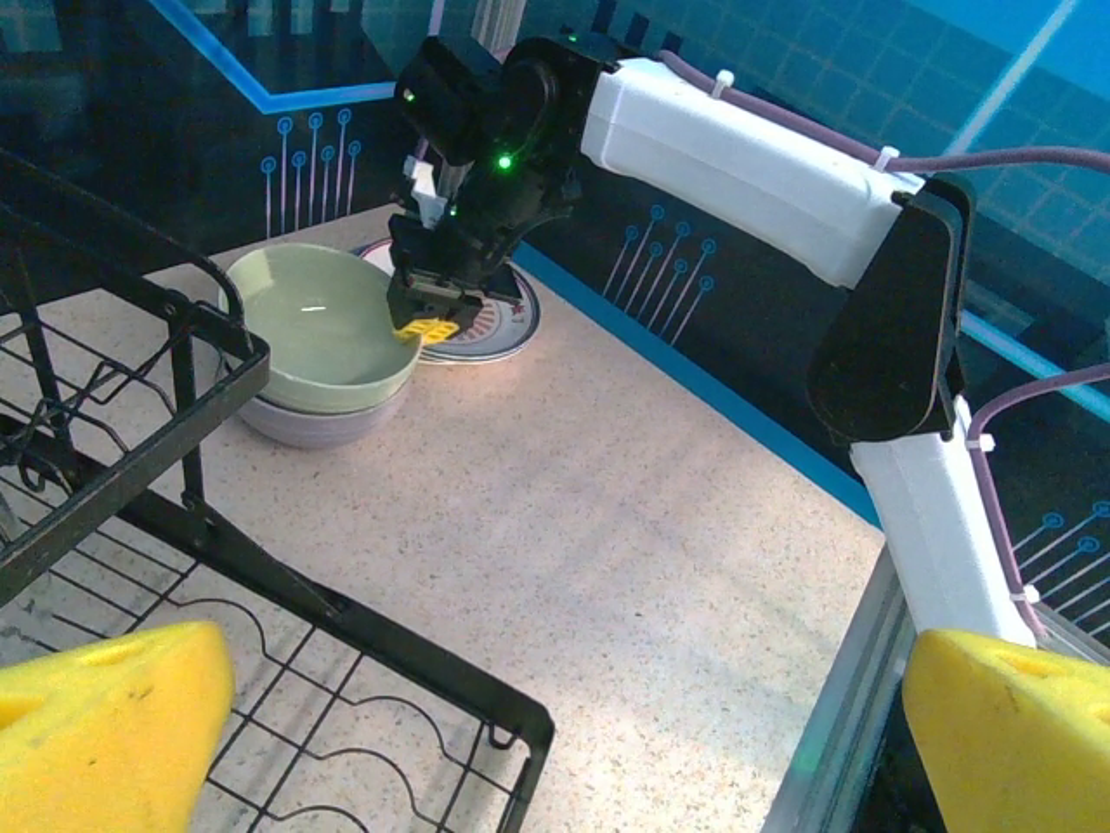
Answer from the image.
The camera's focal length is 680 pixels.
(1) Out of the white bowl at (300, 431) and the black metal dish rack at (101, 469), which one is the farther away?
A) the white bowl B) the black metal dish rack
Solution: A) the white bowl
